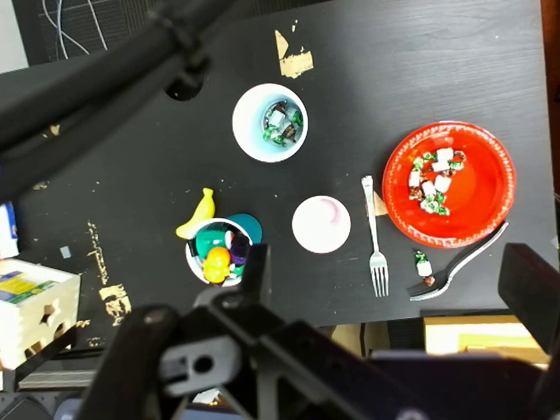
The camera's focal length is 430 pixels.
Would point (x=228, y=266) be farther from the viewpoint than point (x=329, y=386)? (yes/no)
Yes.
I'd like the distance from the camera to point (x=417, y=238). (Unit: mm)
605
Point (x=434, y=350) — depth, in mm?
666
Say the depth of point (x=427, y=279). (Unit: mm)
667
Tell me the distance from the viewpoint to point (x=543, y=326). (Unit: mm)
128
